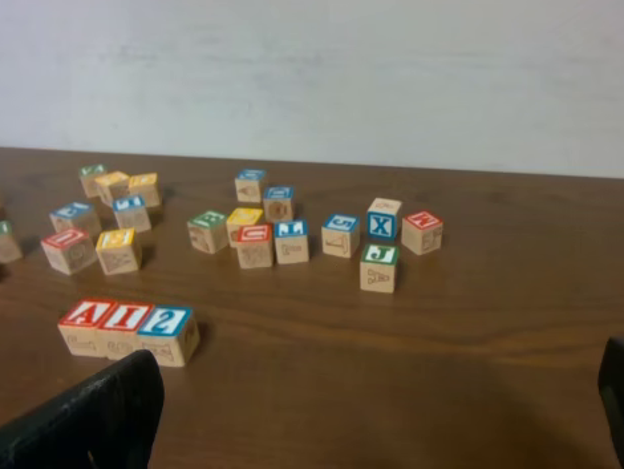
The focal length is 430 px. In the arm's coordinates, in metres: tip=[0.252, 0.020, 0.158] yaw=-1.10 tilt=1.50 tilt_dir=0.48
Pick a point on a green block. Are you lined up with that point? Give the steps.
Green block: pixel (380, 254)
Spot straight below the gripper: below the picture
Gap right in the picture ≈ 0.005 m
Gap up in the picture ≈ 0.254 m
Picture right, in the arm's axes = (cos(yaw), sin(yaw)) = (cos(-1.10), sin(-1.10)) = (0.454, -0.891)
Picture up, in the arm's axes = (-sin(yaw), cos(yaw)) = (0.891, 0.454)
Move = gap right × picture right + gap up × picture up = 0.005 × (0.454, -0.891) + 0.254 × (0.891, 0.454) = (0.229, 0.111) m
Goal = tip + move = (0.252, 0.020) + (0.229, 0.111) = (0.481, 0.131) m
Length of the move = √(0.229² + 0.111²) = 0.254 m
Lined up (within 0.02 m)? 0.254 ≥ 0.02, so no
